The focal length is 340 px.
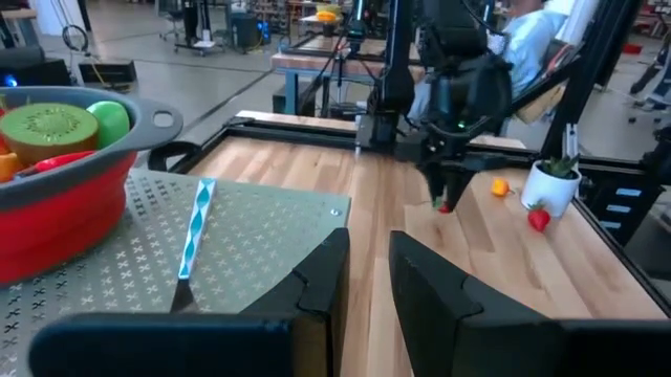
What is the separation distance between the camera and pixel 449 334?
0.062 metres

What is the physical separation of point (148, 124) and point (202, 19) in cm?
580.8

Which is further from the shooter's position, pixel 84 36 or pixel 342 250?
pixel 84 36

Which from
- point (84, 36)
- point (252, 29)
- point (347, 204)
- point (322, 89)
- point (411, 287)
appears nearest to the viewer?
point (411, 287)

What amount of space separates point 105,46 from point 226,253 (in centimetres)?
598.4

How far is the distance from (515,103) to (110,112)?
2.314 ft

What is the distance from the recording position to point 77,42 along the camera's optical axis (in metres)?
4.057

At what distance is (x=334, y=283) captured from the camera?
69 millimetres

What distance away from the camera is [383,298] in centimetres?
41.4

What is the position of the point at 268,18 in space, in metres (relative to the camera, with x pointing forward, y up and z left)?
(5.208, 2.665, 1.059)

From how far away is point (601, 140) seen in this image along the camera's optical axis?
312.2 cm

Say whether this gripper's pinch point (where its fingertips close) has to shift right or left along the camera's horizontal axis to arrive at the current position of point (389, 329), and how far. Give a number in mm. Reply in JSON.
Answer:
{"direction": "right", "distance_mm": 48}

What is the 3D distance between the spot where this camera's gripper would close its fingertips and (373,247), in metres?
0.395

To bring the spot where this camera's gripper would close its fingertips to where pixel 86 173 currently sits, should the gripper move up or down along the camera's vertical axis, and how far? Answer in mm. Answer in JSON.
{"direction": "up", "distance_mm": 29}

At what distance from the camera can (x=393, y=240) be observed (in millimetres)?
100

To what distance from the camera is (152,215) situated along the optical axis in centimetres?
27.7

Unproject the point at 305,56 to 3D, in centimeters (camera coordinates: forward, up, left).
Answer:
(184.4, 73.5, 17.4)

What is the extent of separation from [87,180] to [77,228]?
41mm

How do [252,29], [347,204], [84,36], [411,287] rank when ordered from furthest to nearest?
[252,29]
[84,36]
[347,204]
[411,287]

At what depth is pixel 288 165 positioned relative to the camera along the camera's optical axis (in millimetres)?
707

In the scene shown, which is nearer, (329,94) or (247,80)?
(329,94)

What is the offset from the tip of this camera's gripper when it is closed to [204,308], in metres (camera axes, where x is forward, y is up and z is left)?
(0.093, -0.052, 0.090)

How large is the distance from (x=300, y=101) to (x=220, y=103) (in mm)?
1731

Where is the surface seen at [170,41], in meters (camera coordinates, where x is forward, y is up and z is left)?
(5.198, 2.312, 2.584)

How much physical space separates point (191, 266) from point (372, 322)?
0.231 m

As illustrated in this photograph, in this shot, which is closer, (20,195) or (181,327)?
(181,327)

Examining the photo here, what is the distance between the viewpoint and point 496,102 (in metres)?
0.422
